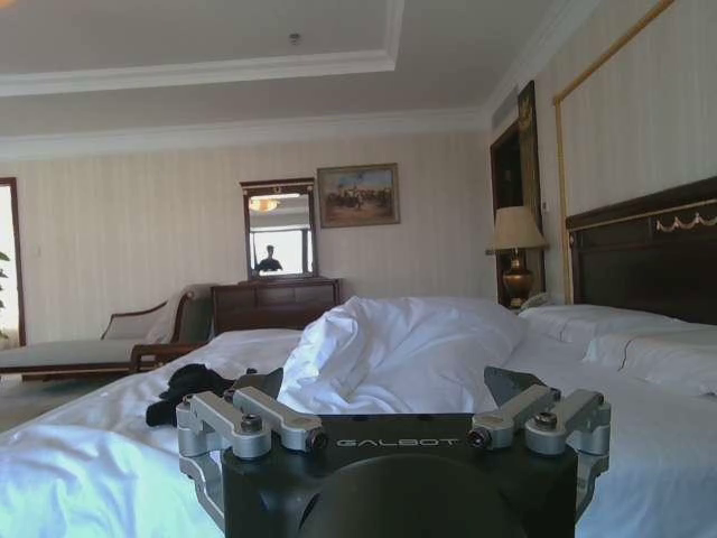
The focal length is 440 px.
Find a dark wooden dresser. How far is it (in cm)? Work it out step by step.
Pixel: (272, 303)
Endpoints: (213, 308), (340, 300)
Size in pixels = sqrt((340 - 213)^2 + (308 - 300)^2) = 127 px
Physical size: about 114.3 cm
Depth = focal length * physical size / size in pixels = 440 * 114.3 / 127 = 396.0 cm
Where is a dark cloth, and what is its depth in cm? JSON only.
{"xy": [267, 263], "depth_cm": 437.0}
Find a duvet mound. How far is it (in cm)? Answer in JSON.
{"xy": [387, 355], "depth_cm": 113.0}
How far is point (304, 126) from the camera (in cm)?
438.7
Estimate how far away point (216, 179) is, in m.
4.401
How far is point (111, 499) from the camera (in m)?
0.766
